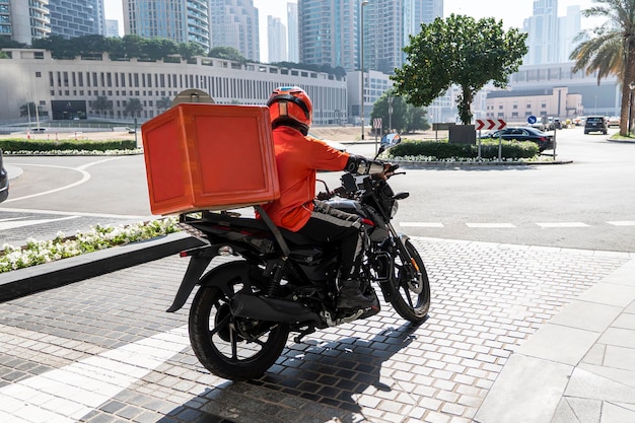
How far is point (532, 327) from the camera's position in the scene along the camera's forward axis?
470cm

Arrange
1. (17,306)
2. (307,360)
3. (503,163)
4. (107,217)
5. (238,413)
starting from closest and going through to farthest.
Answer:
(238,413)
(307,360)
(17,306)
(107,217)
(503,163)

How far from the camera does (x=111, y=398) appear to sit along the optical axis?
3559 mm

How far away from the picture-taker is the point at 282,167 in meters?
3.63

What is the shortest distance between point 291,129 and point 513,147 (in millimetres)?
21989

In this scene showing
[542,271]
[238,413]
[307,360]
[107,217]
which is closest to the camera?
[238,413]

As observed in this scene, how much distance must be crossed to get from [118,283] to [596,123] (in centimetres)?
5513

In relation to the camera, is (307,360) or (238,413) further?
(307,360)

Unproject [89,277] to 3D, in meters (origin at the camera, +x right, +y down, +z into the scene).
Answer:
(-2.55, 0.74, 6.46)

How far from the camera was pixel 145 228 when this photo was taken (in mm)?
7883

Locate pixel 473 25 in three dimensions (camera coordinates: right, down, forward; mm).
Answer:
(7027, -8378, 26062)

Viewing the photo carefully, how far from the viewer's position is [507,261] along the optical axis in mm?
6977

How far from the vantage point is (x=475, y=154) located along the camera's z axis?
2430 centimetres

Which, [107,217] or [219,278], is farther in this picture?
[107,217]

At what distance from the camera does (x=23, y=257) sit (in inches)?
248

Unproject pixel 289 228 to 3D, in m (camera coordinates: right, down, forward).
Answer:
(-0.18, 0.11, 3.69)

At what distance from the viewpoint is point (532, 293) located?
222 inches

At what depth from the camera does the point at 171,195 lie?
336cm

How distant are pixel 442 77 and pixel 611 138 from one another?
72.7 feet

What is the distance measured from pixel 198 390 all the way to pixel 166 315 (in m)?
1.58

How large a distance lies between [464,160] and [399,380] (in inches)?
830

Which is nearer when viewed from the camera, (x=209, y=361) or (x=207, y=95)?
(x=209, y=361)

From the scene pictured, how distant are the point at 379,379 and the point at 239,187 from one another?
1572 millimetres
